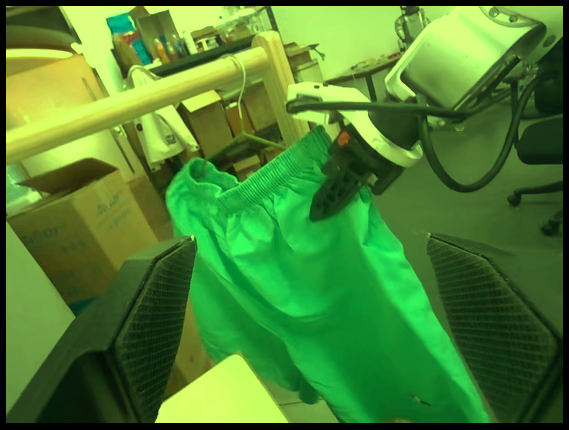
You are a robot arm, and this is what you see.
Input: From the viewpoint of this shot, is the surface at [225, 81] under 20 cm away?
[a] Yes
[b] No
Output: [b]
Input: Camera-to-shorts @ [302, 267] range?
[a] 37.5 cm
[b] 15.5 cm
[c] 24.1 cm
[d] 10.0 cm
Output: [a]
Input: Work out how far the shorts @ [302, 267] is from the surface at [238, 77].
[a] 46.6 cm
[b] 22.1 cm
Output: [b]
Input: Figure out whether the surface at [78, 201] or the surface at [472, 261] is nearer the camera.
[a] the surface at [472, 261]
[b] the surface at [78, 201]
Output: [a]
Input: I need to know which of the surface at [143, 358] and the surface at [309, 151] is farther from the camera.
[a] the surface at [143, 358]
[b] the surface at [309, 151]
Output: [b]
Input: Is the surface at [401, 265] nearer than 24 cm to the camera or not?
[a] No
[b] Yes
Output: [a]
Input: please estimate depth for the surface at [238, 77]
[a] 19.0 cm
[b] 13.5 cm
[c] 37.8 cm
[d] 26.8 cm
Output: [c]
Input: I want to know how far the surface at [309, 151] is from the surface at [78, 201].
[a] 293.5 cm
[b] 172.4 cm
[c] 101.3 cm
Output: [c]
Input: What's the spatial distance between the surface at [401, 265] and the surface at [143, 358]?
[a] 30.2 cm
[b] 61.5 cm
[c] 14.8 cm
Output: [a]
